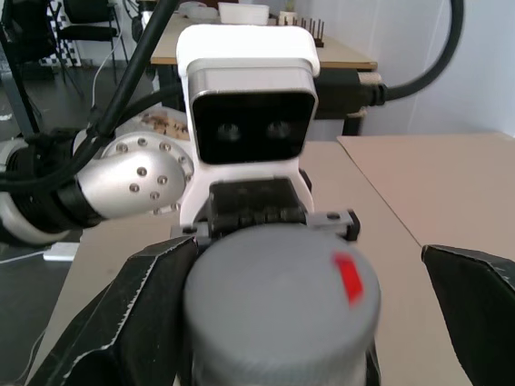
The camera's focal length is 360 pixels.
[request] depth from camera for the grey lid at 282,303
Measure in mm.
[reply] 79 mm or so.
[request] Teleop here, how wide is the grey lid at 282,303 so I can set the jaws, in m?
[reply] Probably around 0.043 m.
